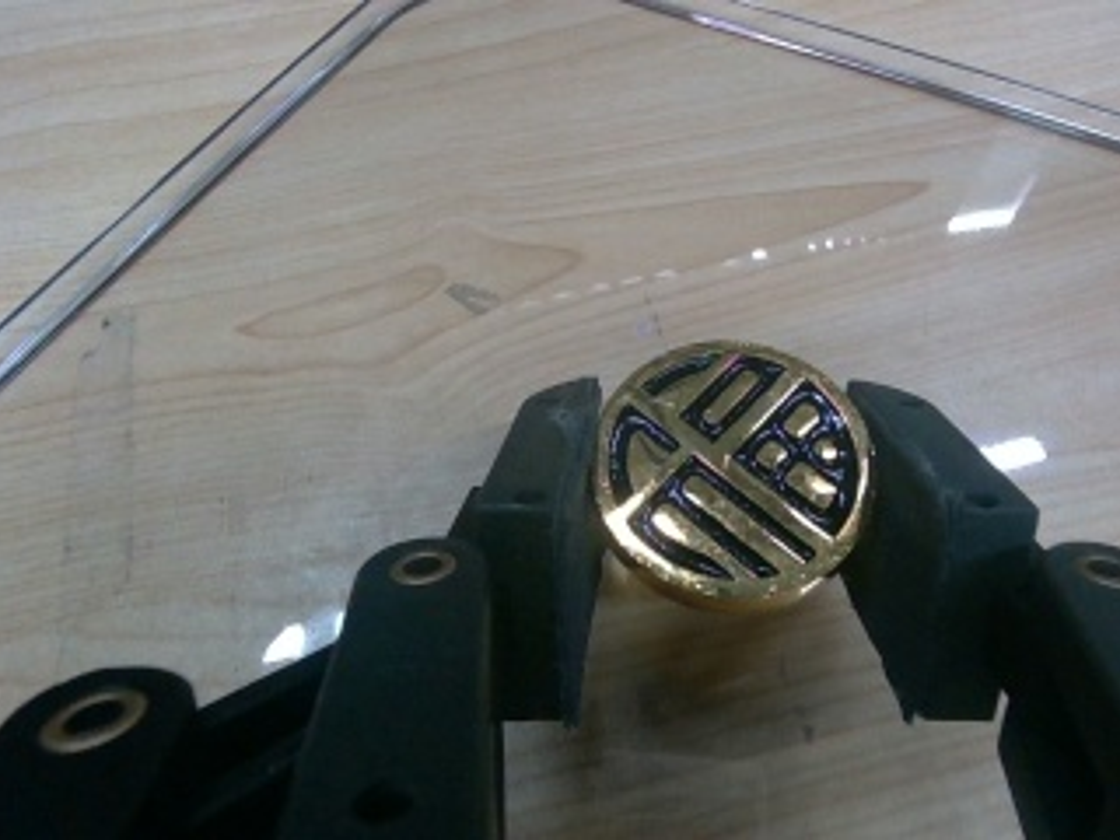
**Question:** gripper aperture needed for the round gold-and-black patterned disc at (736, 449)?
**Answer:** 32 mm

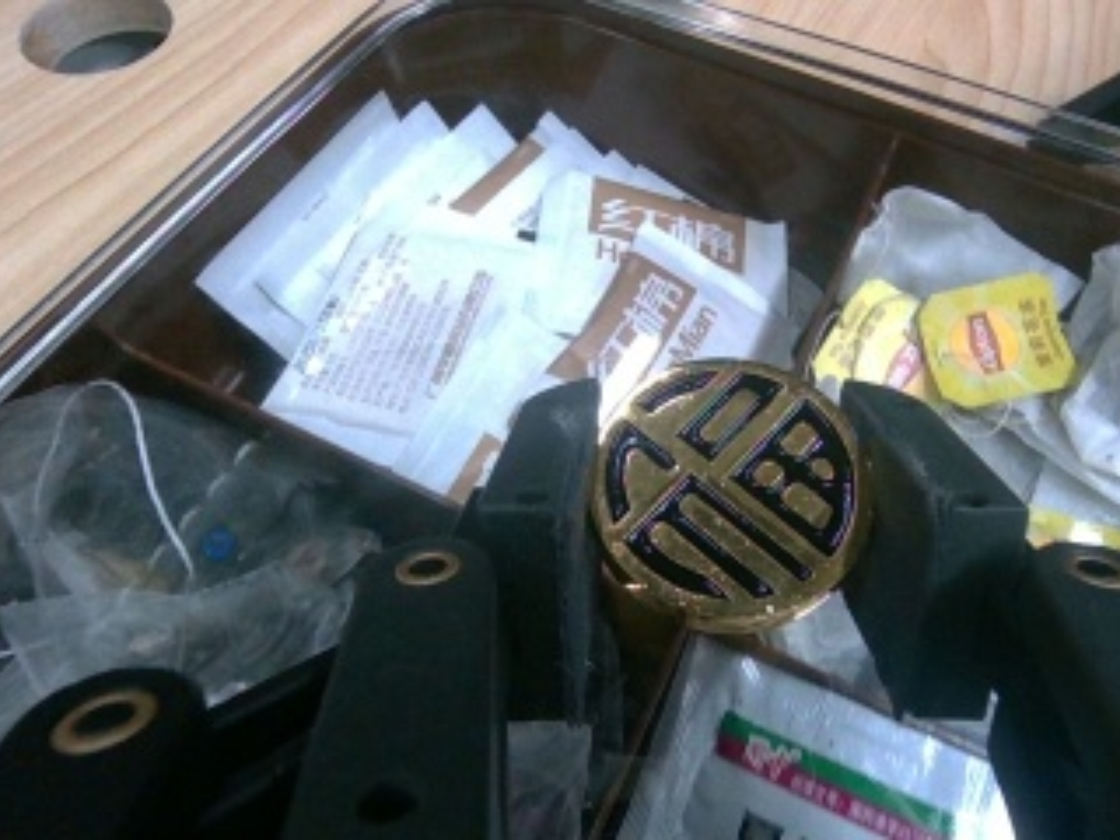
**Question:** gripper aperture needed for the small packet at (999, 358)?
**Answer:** 30 mm

